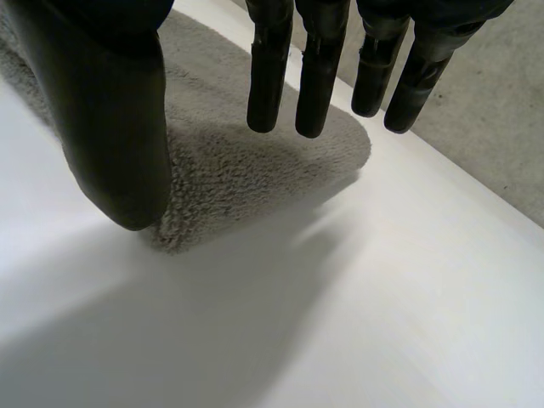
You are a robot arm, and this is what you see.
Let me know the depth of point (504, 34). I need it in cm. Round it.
Point (504, 34) sits about 53 centimetres away.

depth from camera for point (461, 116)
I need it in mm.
Looks like 590 millimetres.

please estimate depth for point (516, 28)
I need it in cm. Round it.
That's 52 centimetres.

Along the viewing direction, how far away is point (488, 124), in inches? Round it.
Roughly 22 inches from the viewpoint.

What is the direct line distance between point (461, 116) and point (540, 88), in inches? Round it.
Looks like 4 inches.

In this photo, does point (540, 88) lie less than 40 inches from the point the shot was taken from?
Yep.

